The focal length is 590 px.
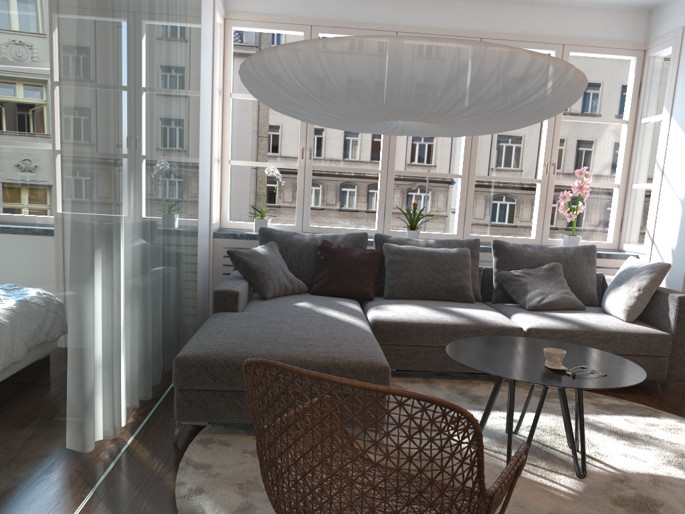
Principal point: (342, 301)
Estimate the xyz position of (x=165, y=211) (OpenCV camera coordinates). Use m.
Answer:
(-0.93, -0.47, 3.09)

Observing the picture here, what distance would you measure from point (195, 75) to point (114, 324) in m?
2.02

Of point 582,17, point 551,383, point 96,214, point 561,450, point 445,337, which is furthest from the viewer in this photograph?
point 582,17

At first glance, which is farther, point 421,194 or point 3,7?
point 421,194

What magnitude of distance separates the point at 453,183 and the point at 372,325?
2161 inches

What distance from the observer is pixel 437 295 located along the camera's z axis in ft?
13.9

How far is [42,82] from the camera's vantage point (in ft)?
5.37

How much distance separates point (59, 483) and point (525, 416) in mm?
2327

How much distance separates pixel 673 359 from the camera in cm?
376

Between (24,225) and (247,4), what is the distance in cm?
378

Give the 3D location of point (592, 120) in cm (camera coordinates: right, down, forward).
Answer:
(210, -152, 498)

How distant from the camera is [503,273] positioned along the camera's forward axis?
435 centimetres

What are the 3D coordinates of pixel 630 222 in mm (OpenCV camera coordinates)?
(8067, -2211, 16571)

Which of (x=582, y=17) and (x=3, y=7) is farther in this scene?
(x=582, y=17)

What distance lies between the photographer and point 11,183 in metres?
1.49

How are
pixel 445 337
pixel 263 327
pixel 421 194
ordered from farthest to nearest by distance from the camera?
pixel 421 194
pixel 445 337
pixel 263 327

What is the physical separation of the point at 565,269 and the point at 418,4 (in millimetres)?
2411

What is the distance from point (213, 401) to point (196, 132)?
196 cm

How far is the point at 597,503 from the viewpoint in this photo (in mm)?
2303

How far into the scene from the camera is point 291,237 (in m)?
4.40

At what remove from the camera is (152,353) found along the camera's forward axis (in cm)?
297

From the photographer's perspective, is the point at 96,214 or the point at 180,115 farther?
the point at 180,115

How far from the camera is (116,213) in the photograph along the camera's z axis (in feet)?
7.60
